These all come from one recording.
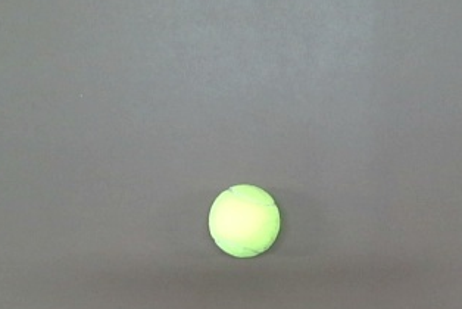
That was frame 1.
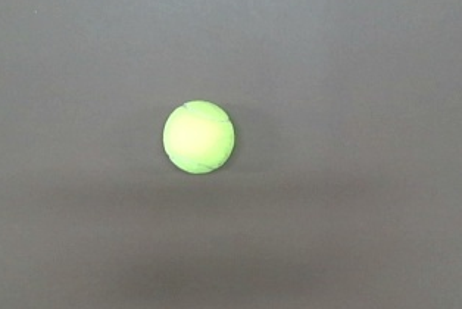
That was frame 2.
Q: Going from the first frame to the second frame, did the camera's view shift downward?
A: Yes.
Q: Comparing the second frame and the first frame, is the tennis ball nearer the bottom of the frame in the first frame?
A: Yes.
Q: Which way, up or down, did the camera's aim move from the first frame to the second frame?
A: Down.
